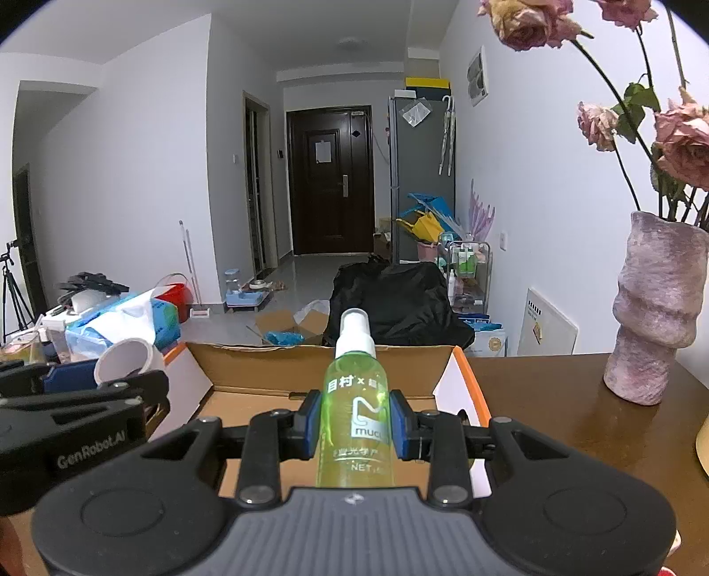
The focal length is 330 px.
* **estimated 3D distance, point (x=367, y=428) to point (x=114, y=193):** 10.9 ft
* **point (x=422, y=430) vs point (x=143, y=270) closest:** point (x=422, y=430)
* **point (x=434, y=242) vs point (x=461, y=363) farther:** point (x=434, y=242)
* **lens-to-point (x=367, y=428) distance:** 0.4 ft
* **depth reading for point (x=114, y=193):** 7.5 ft
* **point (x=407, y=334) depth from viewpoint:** 4.6 ft
